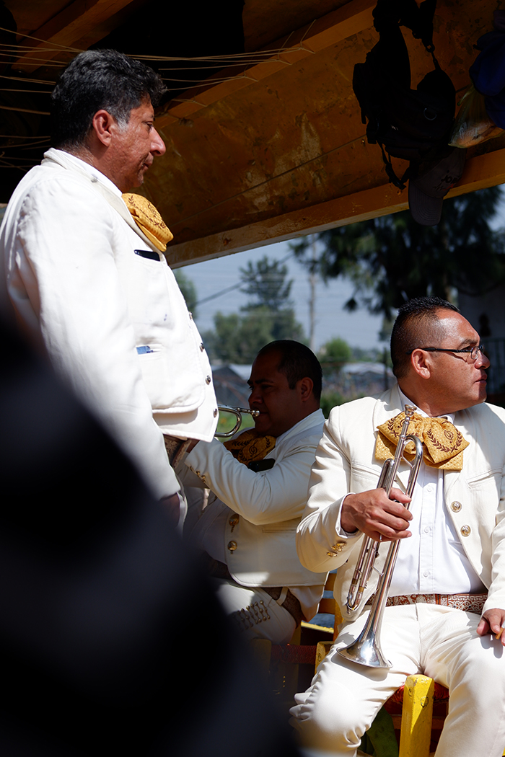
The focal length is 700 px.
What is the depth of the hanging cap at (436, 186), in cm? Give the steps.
Edge pixels: (456, 147), (419, 223)
Real size ≈ 36.4 cm
Apparent size = √((456 − 419)² + (223 − 147)²) = 85 px
Distance from the camera = focal length × real size / apparent size = 700 × 36.4 / 85 = 299.8 cm
